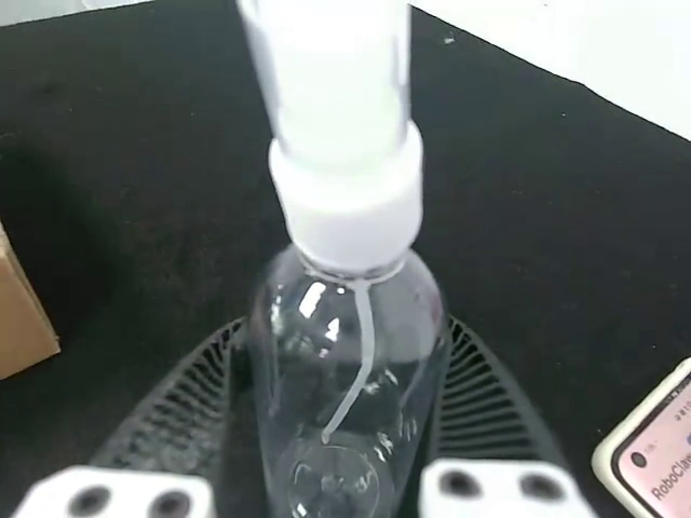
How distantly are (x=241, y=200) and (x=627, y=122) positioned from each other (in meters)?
0.244

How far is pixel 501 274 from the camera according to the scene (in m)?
0.219

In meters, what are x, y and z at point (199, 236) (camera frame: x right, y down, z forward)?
(-0.065, -0.007, 0.225)

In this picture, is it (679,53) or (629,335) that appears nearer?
(629,335)

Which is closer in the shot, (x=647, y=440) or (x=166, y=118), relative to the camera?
(x=647, y=440)

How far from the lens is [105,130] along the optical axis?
0.273 meters

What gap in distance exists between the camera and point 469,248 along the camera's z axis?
22.8 cm

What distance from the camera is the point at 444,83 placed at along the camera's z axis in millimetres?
326

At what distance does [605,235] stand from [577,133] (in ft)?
0.285

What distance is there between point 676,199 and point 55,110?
0.347 metres

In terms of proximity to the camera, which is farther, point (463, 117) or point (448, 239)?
point (463, 117)

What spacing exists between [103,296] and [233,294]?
2.07 inches

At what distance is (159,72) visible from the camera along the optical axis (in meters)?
0.315

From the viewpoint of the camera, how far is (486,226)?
23.9 centimetres

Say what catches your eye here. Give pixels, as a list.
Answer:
- bottle (346, 379)

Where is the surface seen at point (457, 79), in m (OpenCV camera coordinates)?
(0.079, -0.117, 0.330)

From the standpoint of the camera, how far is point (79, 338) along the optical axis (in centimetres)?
18.8

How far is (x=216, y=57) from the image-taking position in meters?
0.331
